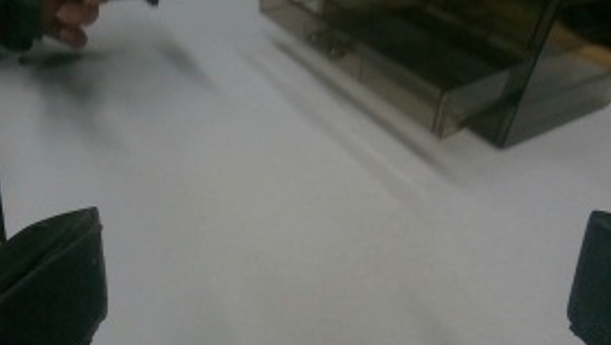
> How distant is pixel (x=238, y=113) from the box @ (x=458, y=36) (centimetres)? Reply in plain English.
Measured in 3D, the distance from the box @ (x=458, y=36) to pixel (x=238, y=113) is 16.7 centimetres.
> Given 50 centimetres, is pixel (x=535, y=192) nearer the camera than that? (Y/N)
Y.
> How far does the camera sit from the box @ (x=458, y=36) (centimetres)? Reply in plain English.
From the viewpoint of this photo, the box @ (x=458, y=36) is 34.7 centimetres away.
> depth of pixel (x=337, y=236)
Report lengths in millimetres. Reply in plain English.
Relative to the camera, pixel (x=337, y=236) sits at a depth of 270 millimetres.
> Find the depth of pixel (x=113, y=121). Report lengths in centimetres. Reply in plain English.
The camera is separated from pixel (x=113, y=121) by 34.6 centimetres.
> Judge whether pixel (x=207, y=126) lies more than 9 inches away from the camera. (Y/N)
Y.
